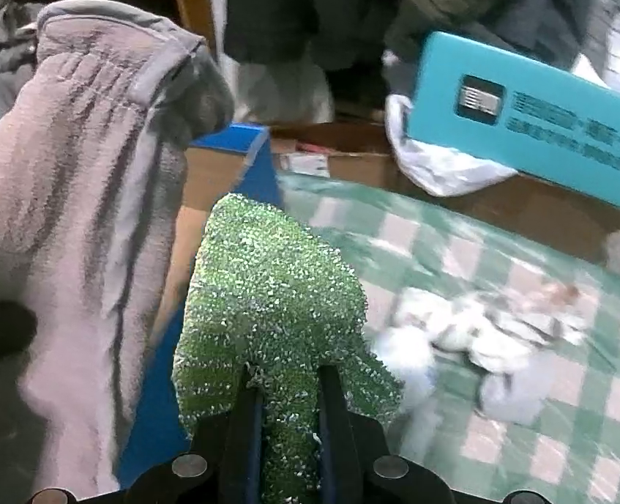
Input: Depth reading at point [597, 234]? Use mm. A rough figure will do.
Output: Its depth is about 553mm.
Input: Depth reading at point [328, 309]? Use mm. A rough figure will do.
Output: Its depth is about 132mm.
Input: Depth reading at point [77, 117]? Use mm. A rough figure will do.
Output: Its depth is about 137mm.
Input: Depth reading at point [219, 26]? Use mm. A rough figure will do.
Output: Its depth is about 658mm.
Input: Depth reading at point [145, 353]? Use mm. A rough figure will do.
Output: Its depth is about 163mm.
